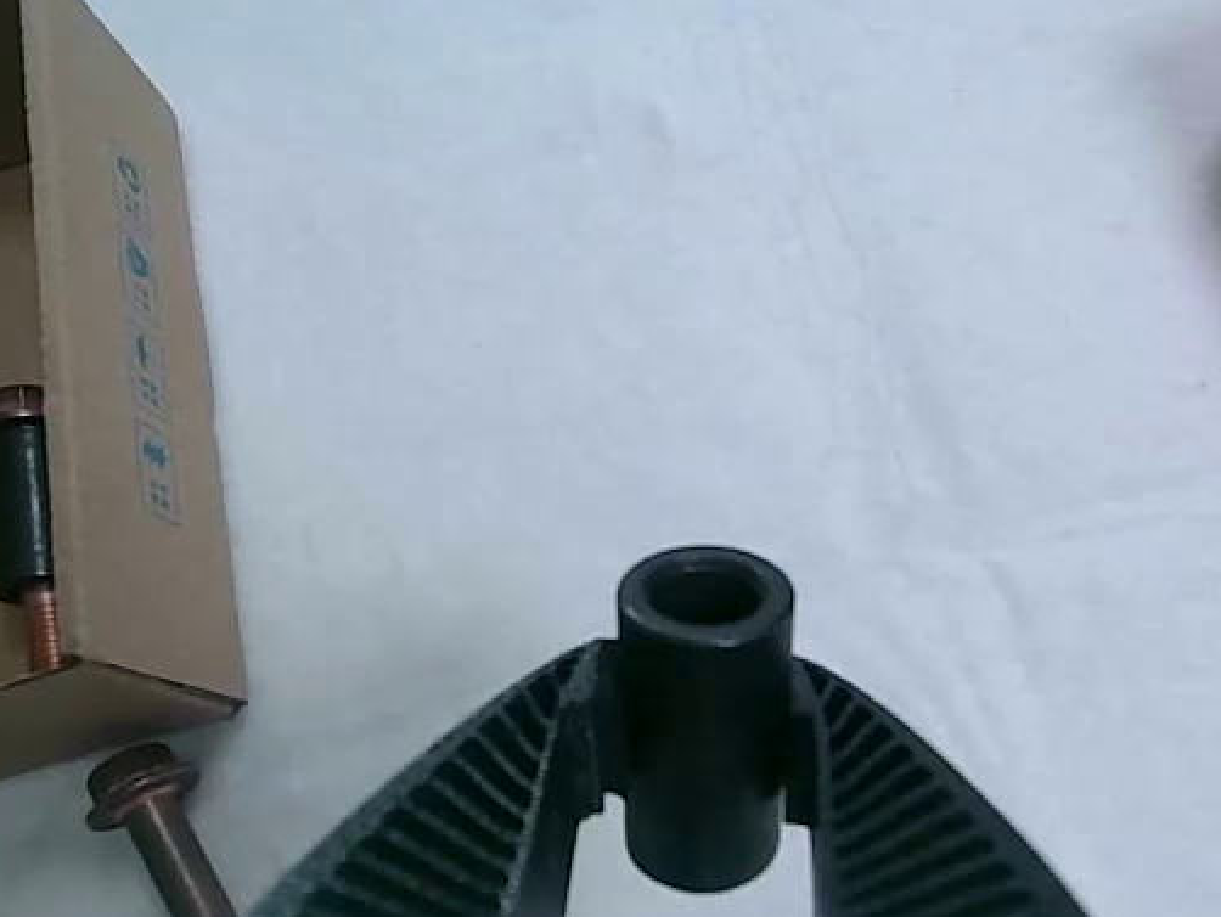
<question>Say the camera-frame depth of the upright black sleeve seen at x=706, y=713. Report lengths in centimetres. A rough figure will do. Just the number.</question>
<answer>13</answer>
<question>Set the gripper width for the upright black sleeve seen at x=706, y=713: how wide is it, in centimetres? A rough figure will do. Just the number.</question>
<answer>2</answer>
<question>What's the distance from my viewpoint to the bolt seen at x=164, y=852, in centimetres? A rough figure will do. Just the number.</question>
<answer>21</answer>
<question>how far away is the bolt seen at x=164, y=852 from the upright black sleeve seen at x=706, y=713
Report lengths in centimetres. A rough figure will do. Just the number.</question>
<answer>14</answer>
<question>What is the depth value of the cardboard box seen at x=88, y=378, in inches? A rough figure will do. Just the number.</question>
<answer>8</answer>
